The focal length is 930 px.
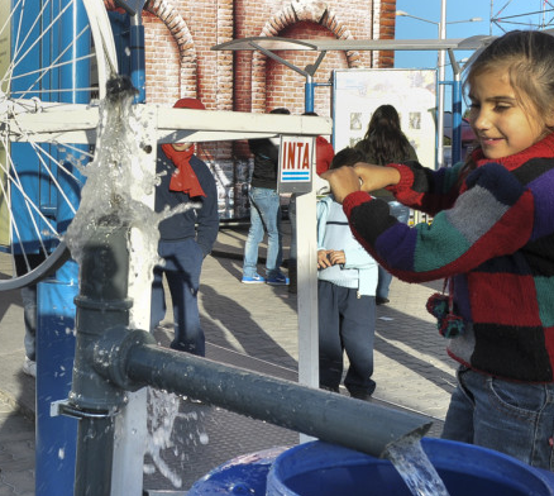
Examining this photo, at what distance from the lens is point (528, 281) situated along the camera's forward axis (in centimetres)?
220

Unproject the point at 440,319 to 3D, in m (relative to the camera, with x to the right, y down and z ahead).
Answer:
(0.42, 0.18, 2.41)

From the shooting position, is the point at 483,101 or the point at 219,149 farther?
the point at 219,149

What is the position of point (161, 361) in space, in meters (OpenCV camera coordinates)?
(-0.19, 0.19, 1.53)

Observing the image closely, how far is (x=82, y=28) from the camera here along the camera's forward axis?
3674 millimetres

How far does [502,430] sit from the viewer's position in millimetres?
2265

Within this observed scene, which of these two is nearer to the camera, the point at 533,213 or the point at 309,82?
the point at 533,213

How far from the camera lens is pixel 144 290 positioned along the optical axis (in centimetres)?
173

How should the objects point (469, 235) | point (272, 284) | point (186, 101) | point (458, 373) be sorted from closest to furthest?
point (469, 235) → point (458, 373) → point (186, 101) → point (272, 284)

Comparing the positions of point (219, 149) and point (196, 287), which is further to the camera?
point (219, 149)

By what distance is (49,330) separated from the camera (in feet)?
12.6

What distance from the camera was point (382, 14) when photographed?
21.4 meters

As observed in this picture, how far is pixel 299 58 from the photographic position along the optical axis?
67.8 ft

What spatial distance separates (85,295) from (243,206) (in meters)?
18.4

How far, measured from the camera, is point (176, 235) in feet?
19.2

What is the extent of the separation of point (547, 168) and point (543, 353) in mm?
432

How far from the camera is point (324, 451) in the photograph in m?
1.58

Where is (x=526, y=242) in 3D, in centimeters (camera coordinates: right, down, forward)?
(57, -1, 214)

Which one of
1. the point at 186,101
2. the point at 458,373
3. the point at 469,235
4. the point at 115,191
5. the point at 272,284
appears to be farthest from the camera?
the point at 272,284

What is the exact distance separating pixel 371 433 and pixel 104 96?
3.08 ft

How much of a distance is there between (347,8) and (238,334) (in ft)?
46.5

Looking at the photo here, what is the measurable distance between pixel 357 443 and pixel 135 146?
0.75 metres

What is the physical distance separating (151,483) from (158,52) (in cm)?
1561
